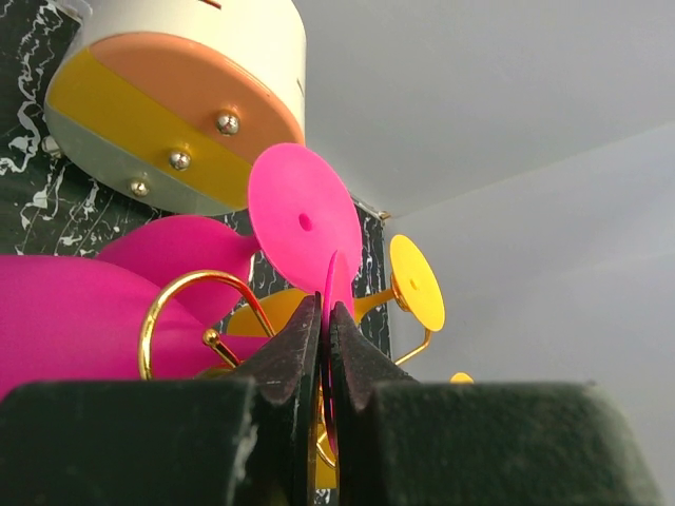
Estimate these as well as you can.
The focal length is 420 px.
Now determine: point x=326, y=220 or point x=381, y=134, which is farther from the camera? point x=381, y=134
Need depth of point x=190, y=46 from the camera. Answer in inches. Roughly is fine. 12
How much distance separates the camera from point x=624, y=341, in inches? Roughly is fine. 26
What's the z-distance of point x=440, y=96 from the camera, in inches? Roughly is fine. 27
how far point x=440, y=96 from point x=190, y=46
Answer in inches. Roughly is fine. 19
Estimate depth: point x=623, y=232. Answer in inches. Roughly is fine. 28
